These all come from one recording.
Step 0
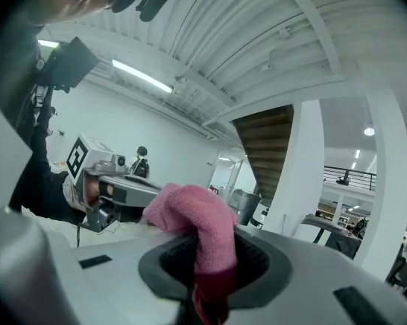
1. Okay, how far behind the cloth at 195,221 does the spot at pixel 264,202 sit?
5.5 feet
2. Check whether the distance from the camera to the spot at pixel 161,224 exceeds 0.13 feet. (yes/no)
yes
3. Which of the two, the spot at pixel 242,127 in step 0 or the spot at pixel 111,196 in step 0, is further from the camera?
the spot at pixel 242,127 in step 0
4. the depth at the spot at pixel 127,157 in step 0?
9.0 feet
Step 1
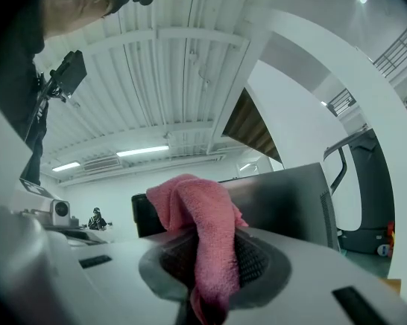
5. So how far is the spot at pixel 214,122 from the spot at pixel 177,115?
2.6 feet
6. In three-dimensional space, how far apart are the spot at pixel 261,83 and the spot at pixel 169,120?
6.3 feet
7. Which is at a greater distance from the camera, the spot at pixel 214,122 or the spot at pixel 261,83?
the spot at pixel 214,122
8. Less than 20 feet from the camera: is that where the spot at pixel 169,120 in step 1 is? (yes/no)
yes
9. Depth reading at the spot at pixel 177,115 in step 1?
7.4 feet
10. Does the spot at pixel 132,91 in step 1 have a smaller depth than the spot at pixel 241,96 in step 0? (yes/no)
yes
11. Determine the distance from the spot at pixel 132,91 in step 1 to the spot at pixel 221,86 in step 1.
4.7 feet
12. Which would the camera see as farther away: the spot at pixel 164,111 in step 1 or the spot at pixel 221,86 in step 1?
the spot at pixel 164,111 in step 1
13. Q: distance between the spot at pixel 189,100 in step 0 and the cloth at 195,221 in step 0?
9.5 feet
